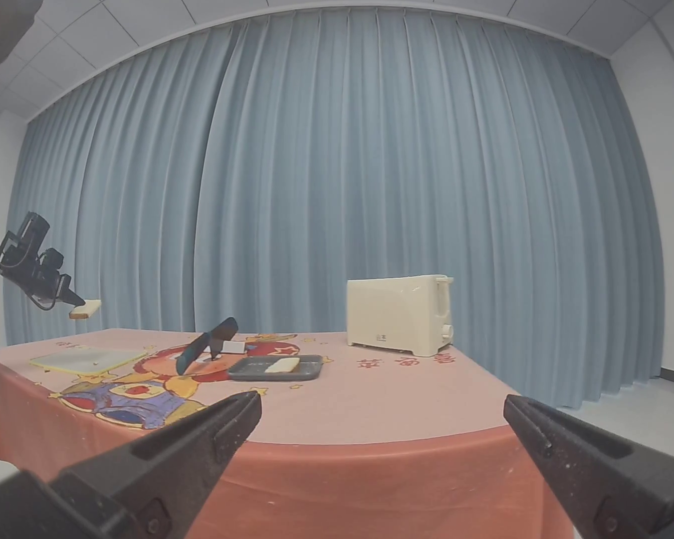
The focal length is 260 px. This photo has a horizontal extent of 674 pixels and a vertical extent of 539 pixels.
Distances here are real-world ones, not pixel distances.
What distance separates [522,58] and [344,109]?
1364 mm

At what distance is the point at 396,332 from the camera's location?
0.514m

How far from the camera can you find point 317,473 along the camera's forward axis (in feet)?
0.650

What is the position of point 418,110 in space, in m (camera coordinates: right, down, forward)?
(0.438, -0.912, 1.293)

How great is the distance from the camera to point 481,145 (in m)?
1.241

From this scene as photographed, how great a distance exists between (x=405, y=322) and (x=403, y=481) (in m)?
0.334

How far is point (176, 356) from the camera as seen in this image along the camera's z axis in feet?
1.781

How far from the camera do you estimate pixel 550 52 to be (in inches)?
46.39

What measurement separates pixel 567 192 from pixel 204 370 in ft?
6.181

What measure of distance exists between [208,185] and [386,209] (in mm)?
989

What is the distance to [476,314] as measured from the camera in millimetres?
1227

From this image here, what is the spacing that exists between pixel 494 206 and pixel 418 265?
21.33 inches

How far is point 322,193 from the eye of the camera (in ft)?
4.371

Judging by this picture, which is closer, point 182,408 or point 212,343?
point 182,408

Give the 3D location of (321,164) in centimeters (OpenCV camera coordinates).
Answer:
(-9.2, -55.8, 134.3)

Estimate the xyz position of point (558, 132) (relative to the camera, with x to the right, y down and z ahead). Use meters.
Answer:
(1.369, -0.895, 1.164)

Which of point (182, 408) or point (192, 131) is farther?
point (192, 131)

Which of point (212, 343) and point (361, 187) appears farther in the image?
point (361, 187)

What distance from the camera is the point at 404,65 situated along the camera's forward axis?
1319mm

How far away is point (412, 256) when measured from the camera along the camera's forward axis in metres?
1.283

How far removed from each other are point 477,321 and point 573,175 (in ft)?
3.675

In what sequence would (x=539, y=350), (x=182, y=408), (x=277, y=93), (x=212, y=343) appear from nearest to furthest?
(x=182, y=408), (x=212, y=343), (x=539, y=350), (x=277, y=93)

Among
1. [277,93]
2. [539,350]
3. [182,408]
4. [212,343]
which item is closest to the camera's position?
[182,408]
